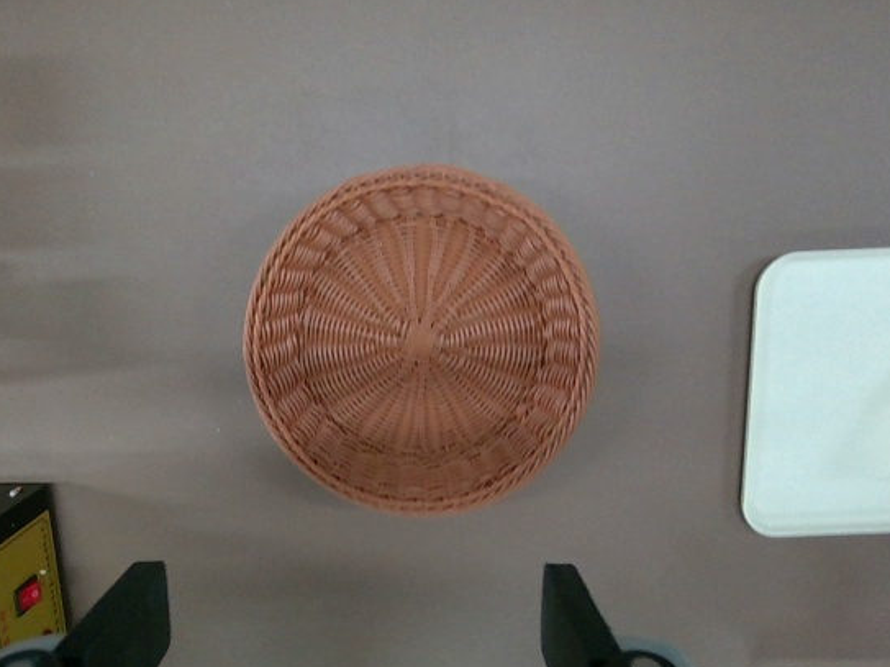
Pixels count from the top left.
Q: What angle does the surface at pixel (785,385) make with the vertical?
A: 90 degrees
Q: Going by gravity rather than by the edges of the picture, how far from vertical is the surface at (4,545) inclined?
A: 3 degrees
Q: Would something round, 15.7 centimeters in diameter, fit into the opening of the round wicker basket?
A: Yes
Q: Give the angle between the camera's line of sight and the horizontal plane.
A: 81 degrees
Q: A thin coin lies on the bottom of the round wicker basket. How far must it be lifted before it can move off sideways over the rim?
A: 4.9 centimeters
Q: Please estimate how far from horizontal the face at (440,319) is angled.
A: 1 degree
